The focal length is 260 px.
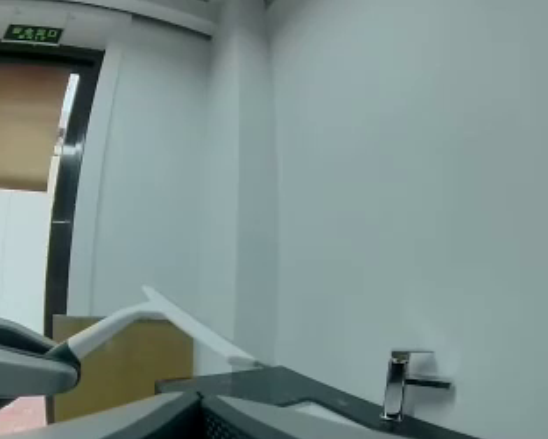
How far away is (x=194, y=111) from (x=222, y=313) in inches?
41.57

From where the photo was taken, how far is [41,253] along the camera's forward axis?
3.202 feet

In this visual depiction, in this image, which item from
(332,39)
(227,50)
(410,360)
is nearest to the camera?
(410,360)

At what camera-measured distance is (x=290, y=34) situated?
1.226 m

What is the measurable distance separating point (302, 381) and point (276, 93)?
3.973 feet

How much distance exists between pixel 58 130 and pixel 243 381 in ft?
4.963

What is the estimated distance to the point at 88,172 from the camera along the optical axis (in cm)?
98.8

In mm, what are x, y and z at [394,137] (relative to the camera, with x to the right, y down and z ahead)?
(350, -238, 770)

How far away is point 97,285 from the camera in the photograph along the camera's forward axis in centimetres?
90.1

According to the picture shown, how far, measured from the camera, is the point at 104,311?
0.891 metres

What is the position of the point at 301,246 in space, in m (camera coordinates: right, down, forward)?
(0.100, 0.097, 0.977)

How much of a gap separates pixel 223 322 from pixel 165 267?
378mm

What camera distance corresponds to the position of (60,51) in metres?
1.141

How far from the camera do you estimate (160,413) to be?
75mm

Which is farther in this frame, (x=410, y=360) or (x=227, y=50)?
(x=227, y=50)

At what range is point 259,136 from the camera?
114.4 cm

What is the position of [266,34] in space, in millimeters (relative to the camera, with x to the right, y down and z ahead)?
(-2, -1022, 1370)

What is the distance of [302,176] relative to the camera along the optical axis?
3.393ft

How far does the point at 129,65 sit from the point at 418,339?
170.3 cm

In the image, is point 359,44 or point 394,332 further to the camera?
point 359,44

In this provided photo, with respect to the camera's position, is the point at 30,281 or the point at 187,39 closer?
the point at 30,281

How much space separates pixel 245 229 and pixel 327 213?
0.305 metres

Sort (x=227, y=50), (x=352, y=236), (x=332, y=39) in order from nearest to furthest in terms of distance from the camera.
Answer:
(x=352, y=236), (x=332, y=39), (x=227, y=50)
